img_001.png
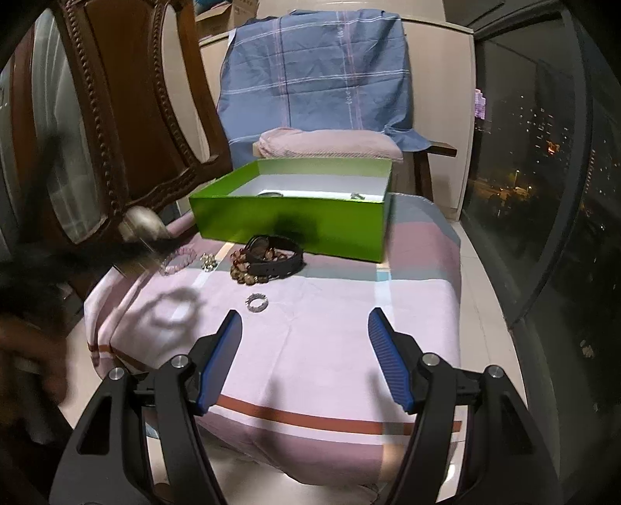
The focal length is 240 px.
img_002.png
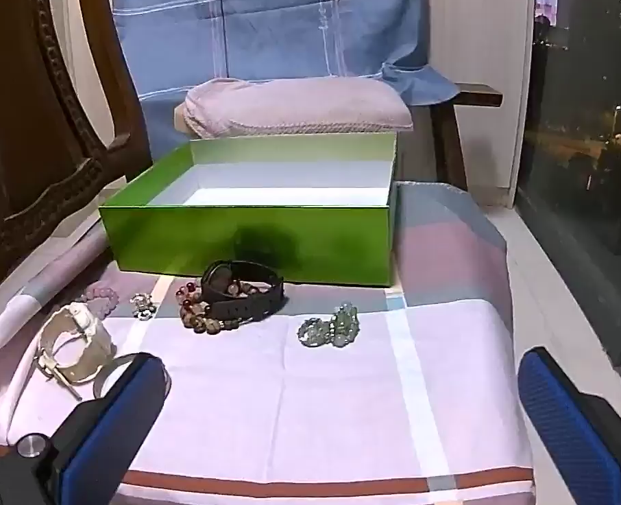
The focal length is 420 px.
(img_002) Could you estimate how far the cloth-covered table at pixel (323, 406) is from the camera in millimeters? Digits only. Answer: 250
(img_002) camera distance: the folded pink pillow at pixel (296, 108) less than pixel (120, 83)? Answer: no
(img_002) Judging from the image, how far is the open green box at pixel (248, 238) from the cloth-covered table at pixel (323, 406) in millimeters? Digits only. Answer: 157
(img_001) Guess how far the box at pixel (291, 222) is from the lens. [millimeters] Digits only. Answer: 274
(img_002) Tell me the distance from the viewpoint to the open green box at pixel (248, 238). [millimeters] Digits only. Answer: 348
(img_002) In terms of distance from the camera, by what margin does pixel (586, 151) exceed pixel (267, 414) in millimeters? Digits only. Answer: 659
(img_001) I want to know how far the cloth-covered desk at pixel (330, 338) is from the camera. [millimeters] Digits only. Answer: 190
